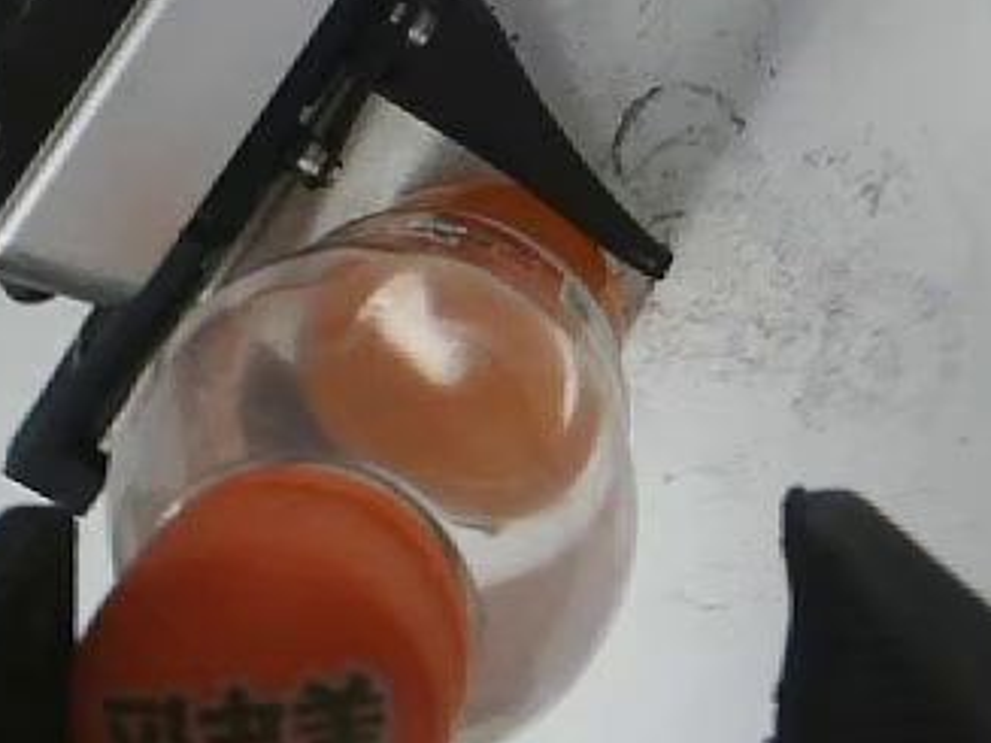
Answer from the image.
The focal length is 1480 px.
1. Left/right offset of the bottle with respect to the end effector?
left 0.5 centimetres
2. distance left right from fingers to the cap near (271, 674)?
left 1.2 centimetres
